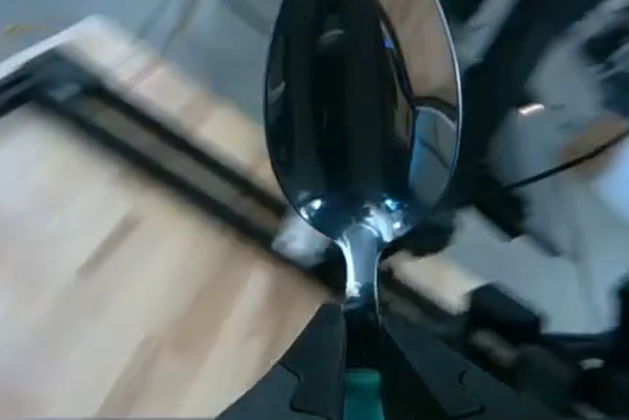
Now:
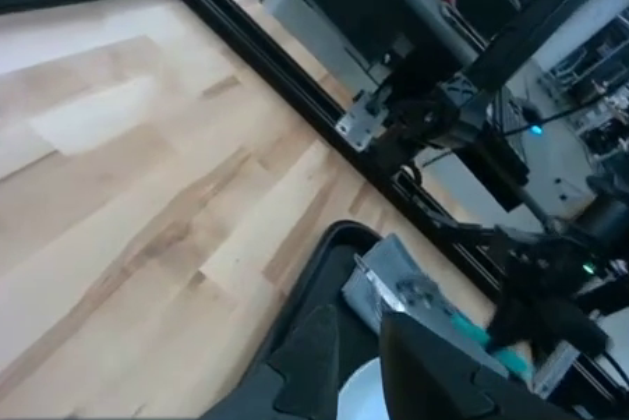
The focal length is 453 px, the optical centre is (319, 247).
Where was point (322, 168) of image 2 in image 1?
[267, 308]
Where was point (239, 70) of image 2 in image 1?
[140, 196]
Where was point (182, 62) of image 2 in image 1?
[53, 225]
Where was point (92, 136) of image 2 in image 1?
out of view
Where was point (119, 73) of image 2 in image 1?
out of view
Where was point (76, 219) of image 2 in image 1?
out of view
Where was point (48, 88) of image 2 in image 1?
out of view
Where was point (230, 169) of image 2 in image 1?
[133, 385]
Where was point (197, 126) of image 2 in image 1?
[78, 333]
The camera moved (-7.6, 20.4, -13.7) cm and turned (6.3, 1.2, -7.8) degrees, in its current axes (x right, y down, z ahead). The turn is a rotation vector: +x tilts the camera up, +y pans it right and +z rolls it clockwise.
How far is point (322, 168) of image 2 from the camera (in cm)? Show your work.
Match in image 1: (267, 308)
Lens distortion: small
Without the rotation = (267, 308) rotated by (-6.3, -1.2, 7.8) degrees = (245, 351)
Disparity in y = 351 − 168 = 183 px
Pixels from centre = 351 − 247 = 104 px
Depth = (focal length × move down − pixels from centre × move ahead) ÷ disparity = (453 × 20.4 − 104 × (-13.7)) ÷ 183 = (9241.2 − (-1424.8)) ÷ 183 = 10666 ÷ 183 = 58.3 cm
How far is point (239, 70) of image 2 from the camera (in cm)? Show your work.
Match in image 1: (140, 196)
Lens distortion: small
Without the rotation = (140, 196) rotated by (-6.3, -1.2, 7.8) degrees = (136, 221)
Disparity in y = 221 − 70 = 151 px
Pixels from centre = 221 − 247 = -26 px
Depth = (focal length × move down − pixels from centre × move ahead) ÷ disparity = (453 × 20.4 − (-26) × (-13.7)) ÷ 151 = (9241.2 − 356.2) ÷ 151 = 8885 ÷ 151 = 58.8 cm
